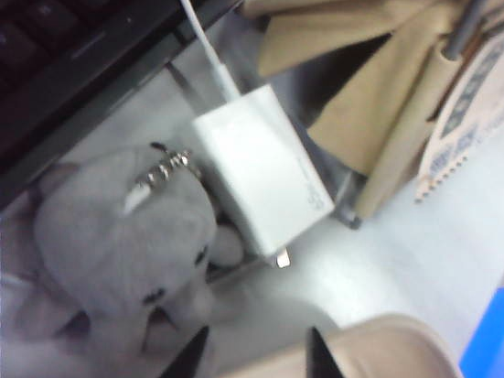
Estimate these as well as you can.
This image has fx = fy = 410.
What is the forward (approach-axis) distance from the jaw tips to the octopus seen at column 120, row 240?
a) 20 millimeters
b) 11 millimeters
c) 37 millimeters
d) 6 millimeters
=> c
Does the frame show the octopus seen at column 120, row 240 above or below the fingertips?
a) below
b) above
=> b
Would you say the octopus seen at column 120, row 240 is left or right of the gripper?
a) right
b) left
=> b
